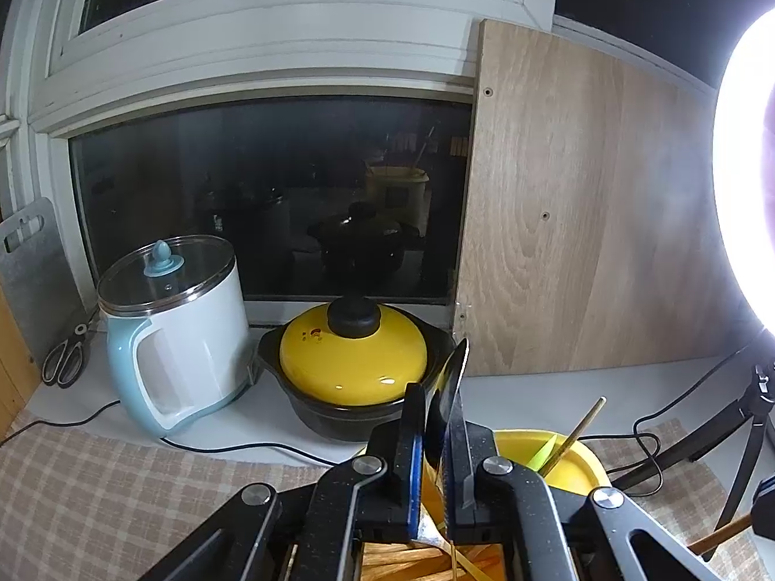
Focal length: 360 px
Operator: What's the physical length of the yellow-lidded pot at <350, 350>?
Robot: Roughly 14.0 centimetres
Operator: Given the yellow-lidded pot at <350, 350> and the chopstick at <551, 463>, return the one farther from the camera.
Robot: The yellow-lidded pot
